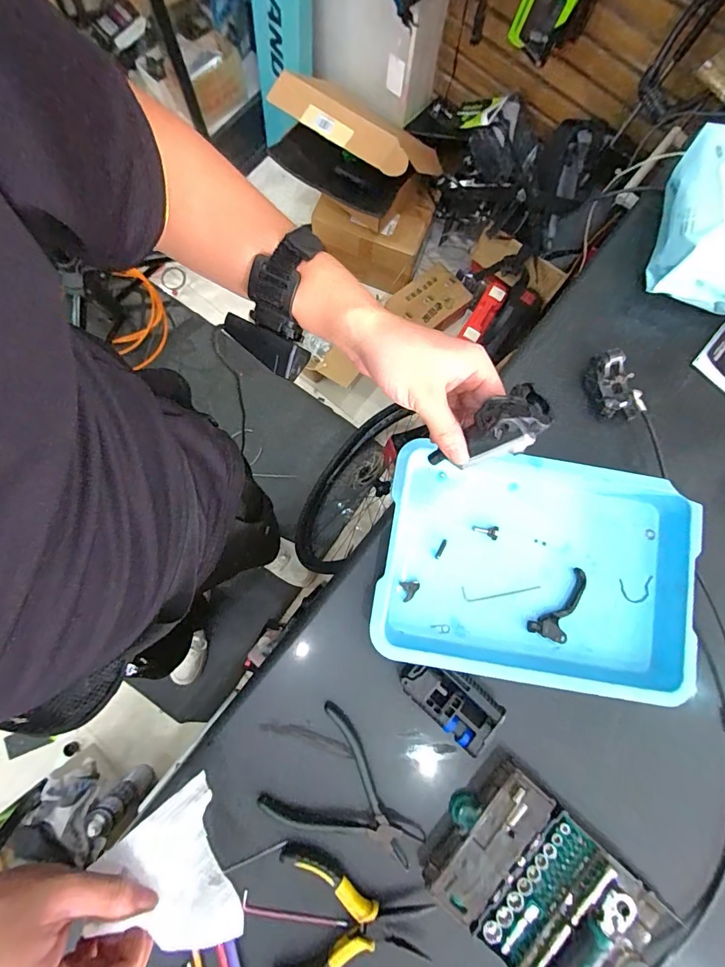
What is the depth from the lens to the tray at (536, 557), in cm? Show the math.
Opposite edges: (375, 588), (698, 643)
Real size across the view ≈ 34.4 cm
Size in the image = √((698 - 375)² + (643 - 588)²) = 328 px
Focal length ≈ 430 px
Depth = focal length · real size / size in the image = 430 · 34.4 / 328 = 45.1 cm
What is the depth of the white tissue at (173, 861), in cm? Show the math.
Opposite edges: (200, 771), (200, 951)
Real size across the view ≈ 14.0 cm
Size in the image = 951 - 771 = 180 px
Depth = focal length · real size / size in the image = 430 · 14.0 / 180 = 33.4 cm
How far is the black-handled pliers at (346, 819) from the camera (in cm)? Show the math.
Opposite edges: (261, 726), (410, 868)
Real size across the view ≈ 20.0 cm
Size in the image = √((410 - 261)² + (868 - 726)²) = 206 px
Depth = focal length · real size / size in the image = 430 · 20.0 / 206 = 41.7 cm
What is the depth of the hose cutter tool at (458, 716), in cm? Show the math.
Opposite edges: (402, 667), (485, 745)
Real size across the view ≈ 11.4 cm
Size in the image = √((485 - 402)² + (745 - 667)²) = 114 px
Depth = focal length · real size / size in the image = 430 · 11.4 / 114 = 43.0 cm
